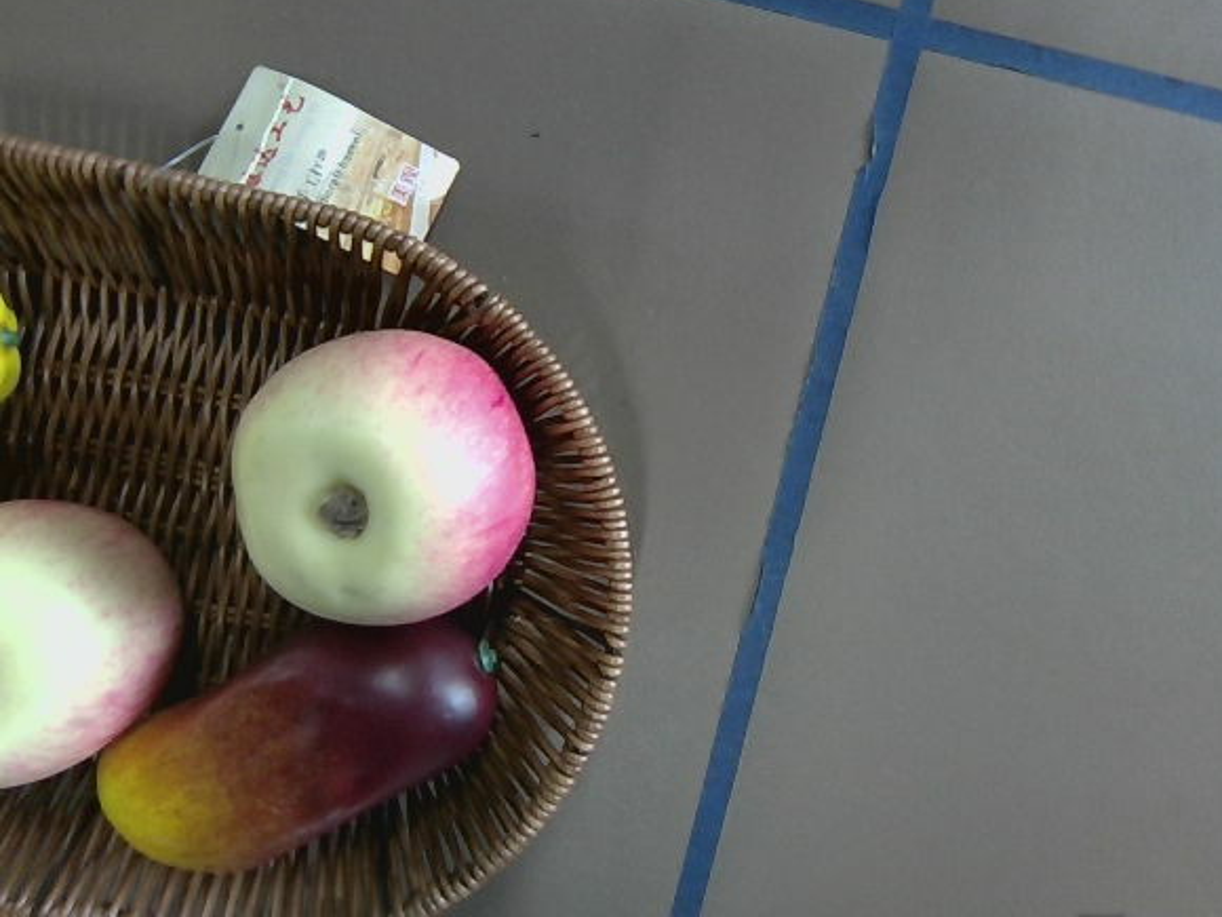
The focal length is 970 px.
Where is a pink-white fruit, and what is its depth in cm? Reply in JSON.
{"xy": [91, 606], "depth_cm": 26.1}
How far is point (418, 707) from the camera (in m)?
0.277
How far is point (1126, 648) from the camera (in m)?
0.335
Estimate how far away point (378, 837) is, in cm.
31.2
